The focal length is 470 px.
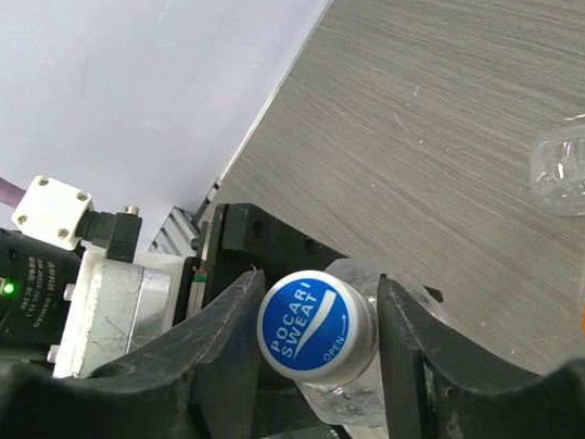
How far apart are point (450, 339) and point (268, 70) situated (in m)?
0.734

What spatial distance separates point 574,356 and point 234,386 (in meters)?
0.347

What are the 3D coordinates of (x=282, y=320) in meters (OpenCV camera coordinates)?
(-0.002, 0.027, 0.125)

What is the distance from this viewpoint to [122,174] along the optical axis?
2.484 feet

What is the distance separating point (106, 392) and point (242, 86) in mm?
773

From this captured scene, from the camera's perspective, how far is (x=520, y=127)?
1.419 ft

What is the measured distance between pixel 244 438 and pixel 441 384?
6.1 cm

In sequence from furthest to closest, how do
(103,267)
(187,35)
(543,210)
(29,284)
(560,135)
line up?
(187,35), (543,210), (560,135), (29,284), (103,267)

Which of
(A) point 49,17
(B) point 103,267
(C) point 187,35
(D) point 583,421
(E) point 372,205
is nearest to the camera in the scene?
(D) point 583,421

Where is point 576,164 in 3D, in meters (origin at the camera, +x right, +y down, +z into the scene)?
(0.208, -0.040, 0.328)

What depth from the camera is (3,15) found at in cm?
58.3

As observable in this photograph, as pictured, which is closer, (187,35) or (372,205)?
(372,205)

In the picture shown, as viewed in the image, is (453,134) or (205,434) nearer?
(205,434)

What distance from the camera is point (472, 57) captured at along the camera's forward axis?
0.494 meters

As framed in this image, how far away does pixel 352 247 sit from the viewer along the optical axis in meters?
0.536

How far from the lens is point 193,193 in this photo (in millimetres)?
841

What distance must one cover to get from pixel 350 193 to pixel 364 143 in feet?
0.212

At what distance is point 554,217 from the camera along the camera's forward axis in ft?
1.269

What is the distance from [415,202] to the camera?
493mm

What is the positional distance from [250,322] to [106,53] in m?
0.642

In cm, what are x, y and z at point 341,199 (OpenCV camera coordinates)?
(6.0, -2.4, 56.9)

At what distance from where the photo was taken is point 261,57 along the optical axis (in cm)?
77.1

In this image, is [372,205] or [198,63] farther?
[198,63]
